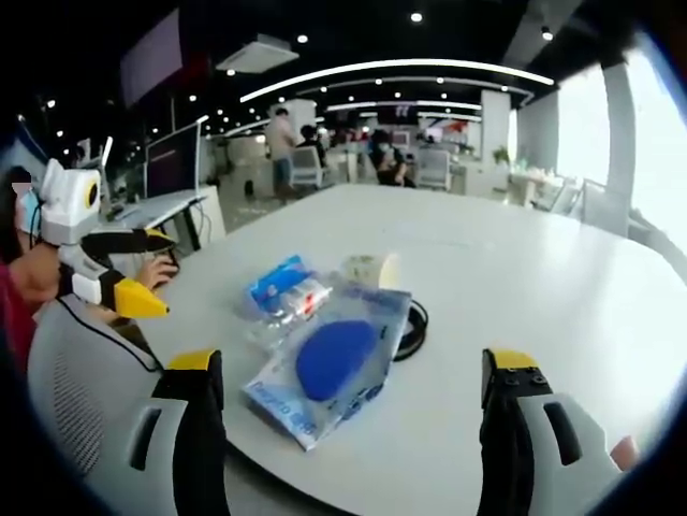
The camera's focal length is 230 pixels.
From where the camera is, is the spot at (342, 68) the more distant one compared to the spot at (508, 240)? yes
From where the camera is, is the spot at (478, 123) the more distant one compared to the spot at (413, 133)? yes
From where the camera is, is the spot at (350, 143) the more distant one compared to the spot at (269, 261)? yes
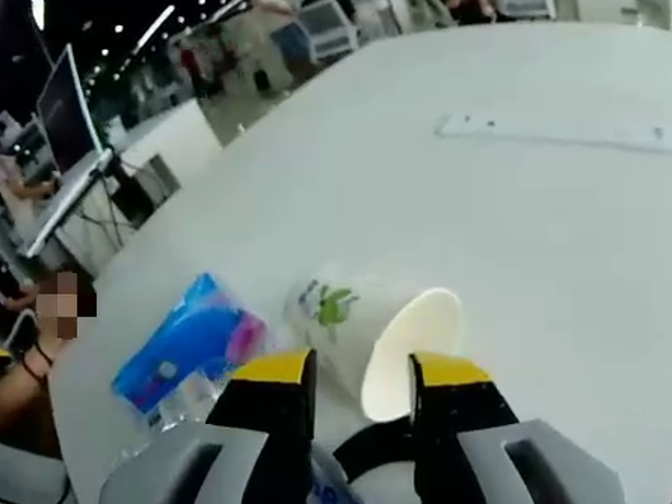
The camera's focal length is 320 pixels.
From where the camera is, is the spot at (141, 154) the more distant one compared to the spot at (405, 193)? yes
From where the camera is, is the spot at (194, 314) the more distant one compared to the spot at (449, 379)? yes
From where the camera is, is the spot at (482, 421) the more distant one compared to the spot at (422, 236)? no
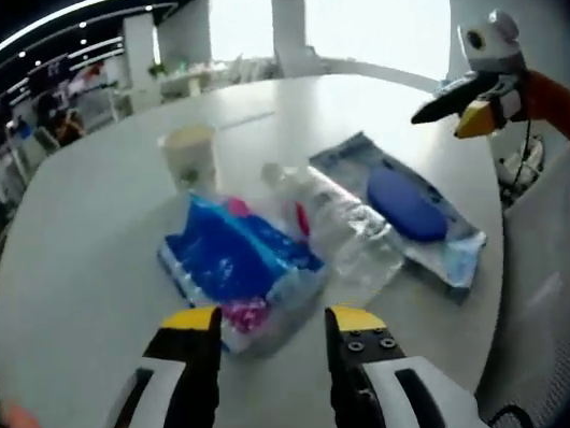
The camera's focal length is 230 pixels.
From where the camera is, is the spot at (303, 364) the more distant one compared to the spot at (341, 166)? no
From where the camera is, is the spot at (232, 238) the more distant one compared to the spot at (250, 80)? no
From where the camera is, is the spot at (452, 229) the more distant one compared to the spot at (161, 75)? no
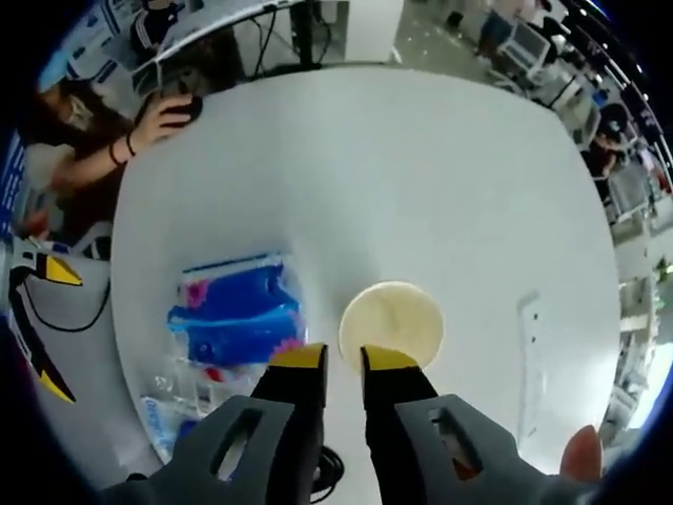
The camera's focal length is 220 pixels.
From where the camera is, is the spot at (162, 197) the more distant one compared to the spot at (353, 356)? yes
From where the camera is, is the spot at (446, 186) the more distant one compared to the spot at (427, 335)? yes
